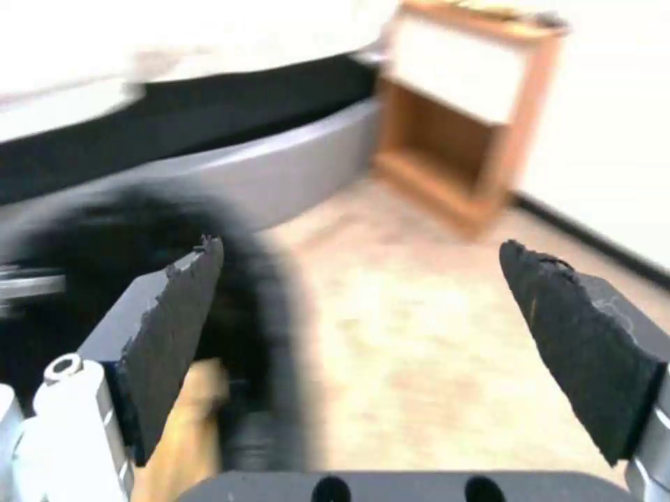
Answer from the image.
1. I want to know how far pixel (373, 42) is from the camera. Measure in inches. No need to be exact.
38 inches
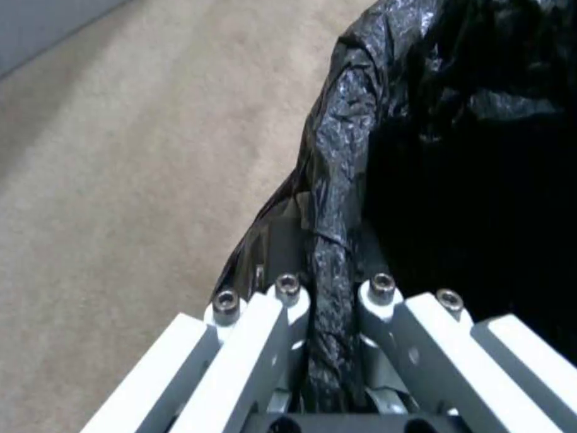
2. I want to know how far pixel (97, 125) is from the camera. Measure in inches. No need to be exact.
19 inches
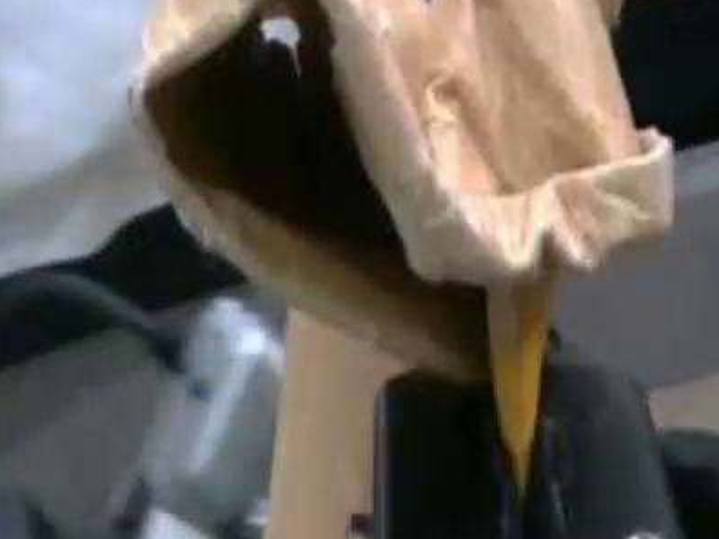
3. I want to know how far pixel (44, 447) is from the camera. Measure in inches. No need to be exact.
31 inches
